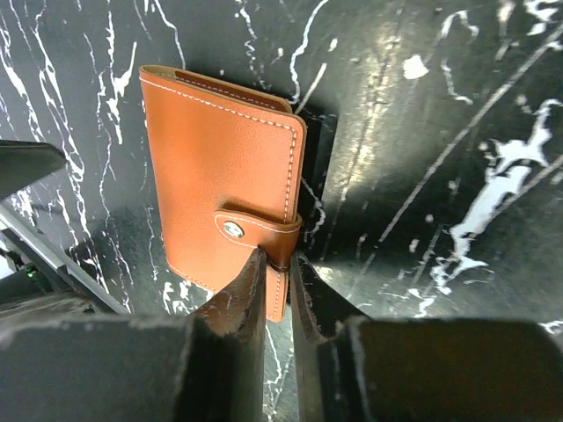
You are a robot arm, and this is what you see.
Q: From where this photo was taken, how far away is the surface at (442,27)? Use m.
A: 0.088
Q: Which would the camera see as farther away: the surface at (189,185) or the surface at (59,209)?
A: surface at (59,209)
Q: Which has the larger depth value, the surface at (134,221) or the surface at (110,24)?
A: surface at (134,221)
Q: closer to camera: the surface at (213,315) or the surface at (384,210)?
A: surface at (213,315)
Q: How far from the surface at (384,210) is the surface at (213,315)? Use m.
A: 0.069
